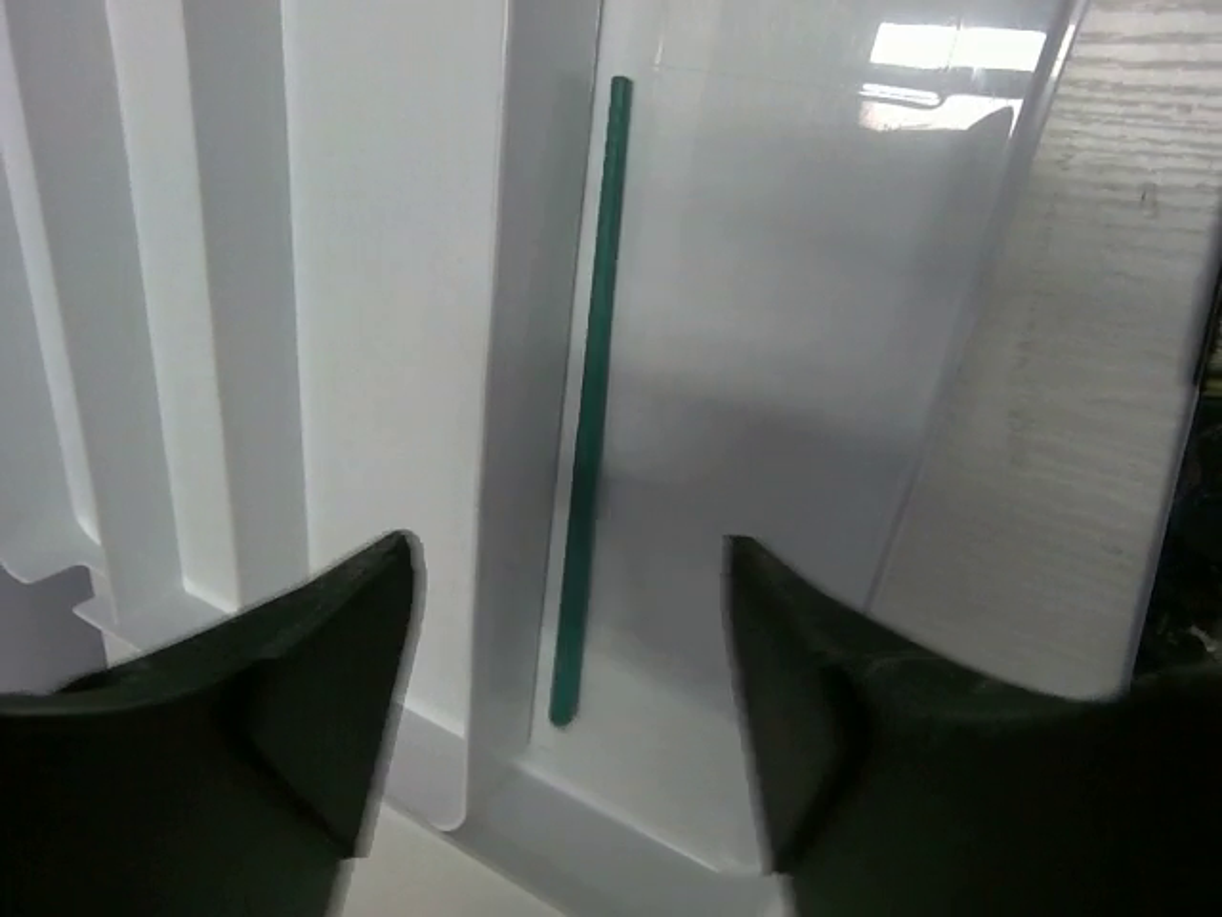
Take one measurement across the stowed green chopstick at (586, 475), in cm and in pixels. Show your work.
Physical size ≈ 19.3 cm
Edges: (562, 727), (625, 76)
Apparent size = √((625 − 562)² + (727 − 76)²) = 654 px
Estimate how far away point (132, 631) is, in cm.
30.6
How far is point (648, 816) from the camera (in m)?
0.247
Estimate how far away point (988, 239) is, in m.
0.150
